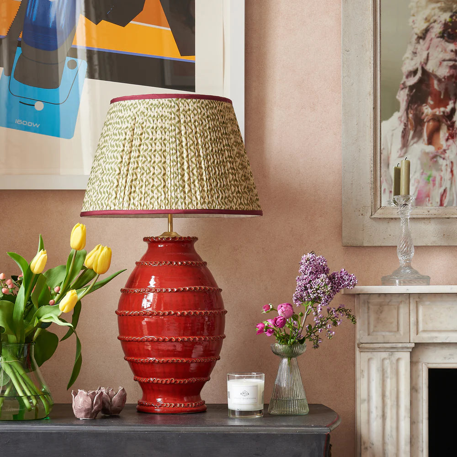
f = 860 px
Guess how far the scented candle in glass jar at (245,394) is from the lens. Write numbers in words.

One hundred seventy-seven centimetres

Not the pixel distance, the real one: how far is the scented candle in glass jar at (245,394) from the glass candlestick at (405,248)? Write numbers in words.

Fifty-three centimetres

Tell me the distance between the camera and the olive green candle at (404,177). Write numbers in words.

Two hundred one centimetres

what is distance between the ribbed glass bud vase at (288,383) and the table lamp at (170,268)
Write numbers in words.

Thirty-five centimetres

